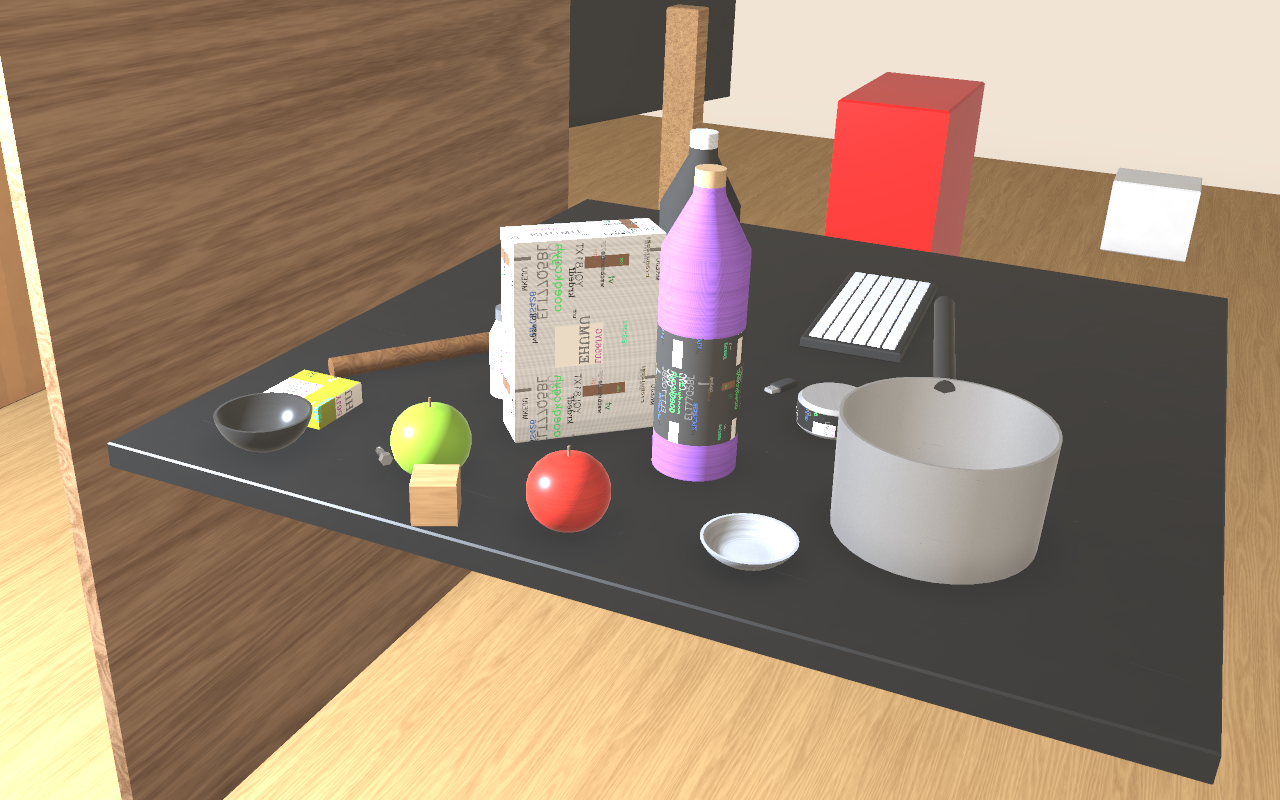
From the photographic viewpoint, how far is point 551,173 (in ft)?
7.054

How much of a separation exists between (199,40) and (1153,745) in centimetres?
116.2

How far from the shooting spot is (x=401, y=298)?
66.57 inches

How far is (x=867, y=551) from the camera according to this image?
1099 millimetres

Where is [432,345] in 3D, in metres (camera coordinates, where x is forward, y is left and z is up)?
(1.475, 0.252, 0.066)

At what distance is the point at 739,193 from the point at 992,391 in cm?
353.8

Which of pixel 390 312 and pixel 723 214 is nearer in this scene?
pixel 723 214

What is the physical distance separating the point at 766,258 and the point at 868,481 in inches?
35.08

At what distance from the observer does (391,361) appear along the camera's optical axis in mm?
1449

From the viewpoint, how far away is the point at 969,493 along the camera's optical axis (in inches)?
40.64

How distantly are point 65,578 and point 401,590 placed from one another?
0.629m

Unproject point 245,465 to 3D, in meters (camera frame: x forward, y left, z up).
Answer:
(1.229, 0.399, -0.066)

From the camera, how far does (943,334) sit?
127.1cm

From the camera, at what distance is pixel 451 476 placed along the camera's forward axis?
1132mm

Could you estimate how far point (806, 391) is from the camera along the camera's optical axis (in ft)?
4.462

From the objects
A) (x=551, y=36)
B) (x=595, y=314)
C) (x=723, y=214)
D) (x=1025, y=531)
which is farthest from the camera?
(x=551, y=36)

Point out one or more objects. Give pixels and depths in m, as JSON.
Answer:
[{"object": "box", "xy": [323, 395], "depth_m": 1.326}, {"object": "cube", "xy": [435, 495], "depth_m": 1.119}]

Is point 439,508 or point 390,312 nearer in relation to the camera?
point 439,508
